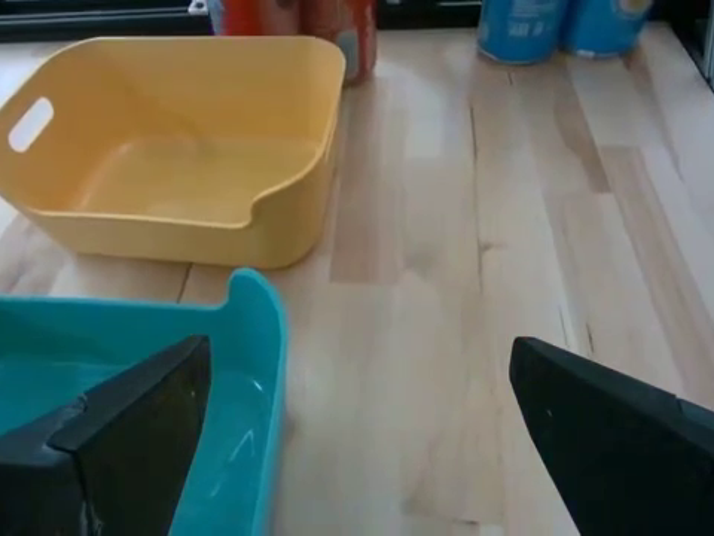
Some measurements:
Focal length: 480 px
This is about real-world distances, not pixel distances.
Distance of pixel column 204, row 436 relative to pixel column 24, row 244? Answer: approximately 20.0 centimeters
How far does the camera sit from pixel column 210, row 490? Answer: approximately 21.4 centimeters
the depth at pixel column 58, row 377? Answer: approximately 24.6 centimeters
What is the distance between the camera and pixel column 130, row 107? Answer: approximately 35.3 centimeters
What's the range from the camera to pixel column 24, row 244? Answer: approximately 31.2 centimeters
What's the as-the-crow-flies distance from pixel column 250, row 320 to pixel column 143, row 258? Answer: approximately 13.1 centimeters
